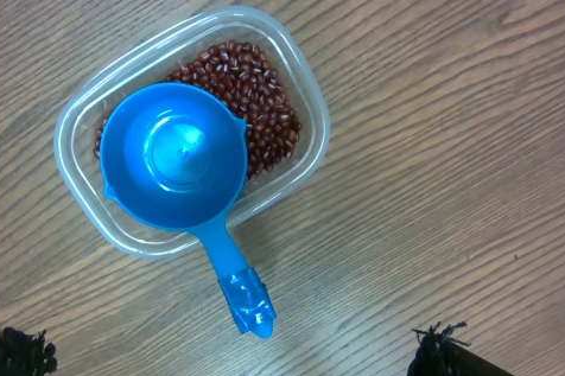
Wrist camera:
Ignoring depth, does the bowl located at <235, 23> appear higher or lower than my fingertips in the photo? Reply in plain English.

The bowl located at <235, 23> is higher in the photo.

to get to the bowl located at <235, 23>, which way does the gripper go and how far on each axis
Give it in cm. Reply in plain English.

Shift 0 cm to the right, 8 cm up and 17 cm forward.

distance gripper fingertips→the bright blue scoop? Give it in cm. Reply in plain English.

approx 19 cm

